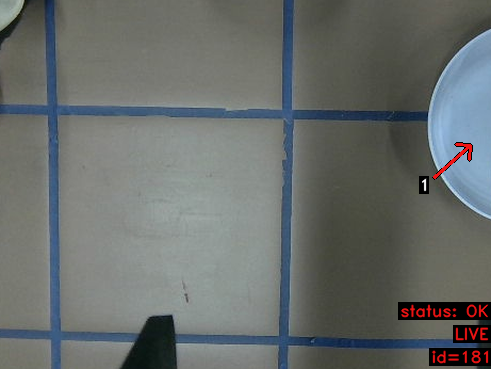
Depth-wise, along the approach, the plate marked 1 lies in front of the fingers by 34.6 cm.
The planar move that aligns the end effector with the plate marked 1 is 17.2 cm right and 1.9 cm up.
